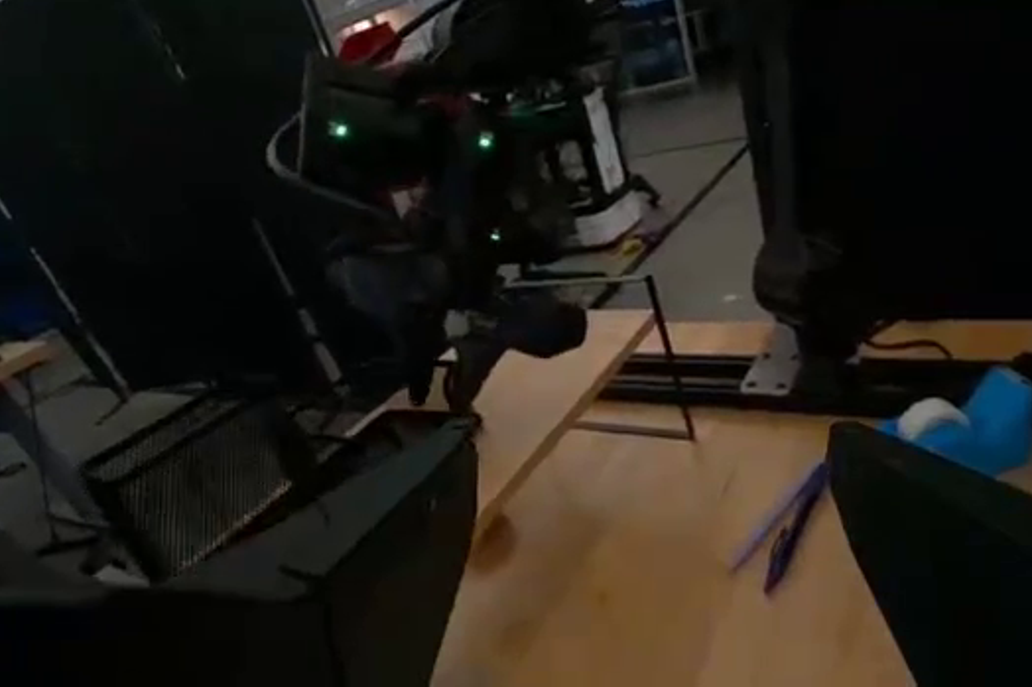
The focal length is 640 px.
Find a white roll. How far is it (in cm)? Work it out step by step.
Location: (934, 410)
Endpoints: (898, 425), (957, 409)
Size in the image = √((957 − 898)² + (425 − 409)²) = 61 px
Actual size ≈ 4.5 cm
Distance from the camera = focal length × actual size ÷ size in the image = 640 × 4.5 ÷ 61 = 47.2 cm
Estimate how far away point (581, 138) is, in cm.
316.0
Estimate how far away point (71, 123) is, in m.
2.302
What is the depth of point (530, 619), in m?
0.503
